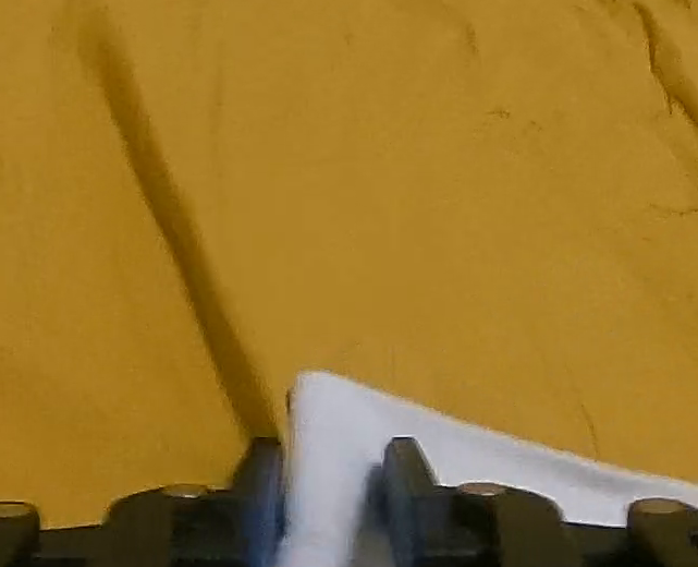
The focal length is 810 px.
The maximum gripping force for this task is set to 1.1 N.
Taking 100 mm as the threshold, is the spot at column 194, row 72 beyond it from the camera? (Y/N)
Y
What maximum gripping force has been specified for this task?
The maximum gripping force specified is 1.1 N.
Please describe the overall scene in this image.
The view is filled mostly by a mustard-yellow fabric surface with several creases and wrinkles. A piece of white material with a rounded corner enters from the lower edge and extends to the right. Dark gripper parts are visible along the bottom of the image.
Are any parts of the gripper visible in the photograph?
Yes, dark parts of the gripper are visible along the bottom edge.
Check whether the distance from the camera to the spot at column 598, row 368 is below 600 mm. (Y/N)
Y
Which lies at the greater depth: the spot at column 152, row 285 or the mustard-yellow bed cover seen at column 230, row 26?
the mustard-yellow bed cover seen at column 230, row 26
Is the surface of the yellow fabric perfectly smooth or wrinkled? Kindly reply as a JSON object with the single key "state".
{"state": "wrinkled"}
